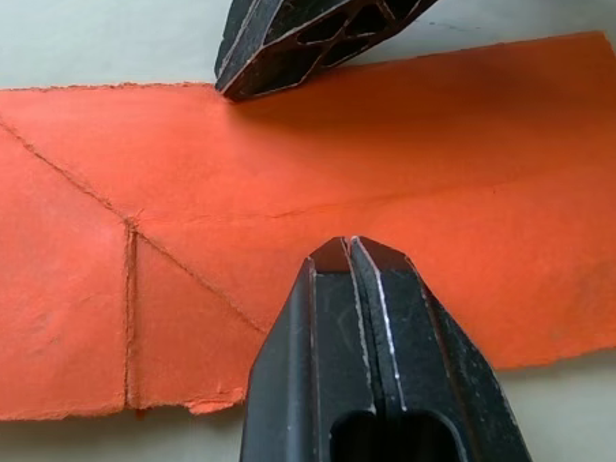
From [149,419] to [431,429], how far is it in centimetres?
5.2

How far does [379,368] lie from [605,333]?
5.3 centimetres

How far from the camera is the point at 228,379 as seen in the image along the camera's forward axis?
88 mm

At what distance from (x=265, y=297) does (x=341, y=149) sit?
0.121 ft

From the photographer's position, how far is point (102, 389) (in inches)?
3.35

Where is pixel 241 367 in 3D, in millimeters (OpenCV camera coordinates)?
(-11, 22, 88)

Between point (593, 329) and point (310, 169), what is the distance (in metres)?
0.060

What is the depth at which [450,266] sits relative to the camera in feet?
0.333

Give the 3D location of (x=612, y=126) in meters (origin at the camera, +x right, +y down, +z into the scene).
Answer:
(0.066, -0.023, 0.115)

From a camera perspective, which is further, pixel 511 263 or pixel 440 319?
pixel 511 263

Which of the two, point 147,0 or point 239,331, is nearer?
point 239,331

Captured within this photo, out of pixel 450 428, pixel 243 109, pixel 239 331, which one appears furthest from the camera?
pixel 243 109

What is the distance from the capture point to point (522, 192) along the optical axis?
4.23 inches

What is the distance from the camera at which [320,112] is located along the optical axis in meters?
0.121

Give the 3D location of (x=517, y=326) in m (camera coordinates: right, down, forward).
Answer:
(0.037, 0.017, 0.095)

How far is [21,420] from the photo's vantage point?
0.083 m

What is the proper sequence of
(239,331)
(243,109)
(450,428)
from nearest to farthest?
(450,428) → (239,331) → (243,109)

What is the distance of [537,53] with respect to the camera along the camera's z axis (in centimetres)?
12.7

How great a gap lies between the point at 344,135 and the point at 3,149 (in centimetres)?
7.1

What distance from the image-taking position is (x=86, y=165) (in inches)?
4.18

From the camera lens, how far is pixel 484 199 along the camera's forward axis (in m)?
0.108

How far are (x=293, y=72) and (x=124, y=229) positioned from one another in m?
0.051

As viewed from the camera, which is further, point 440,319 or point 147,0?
point 147,0
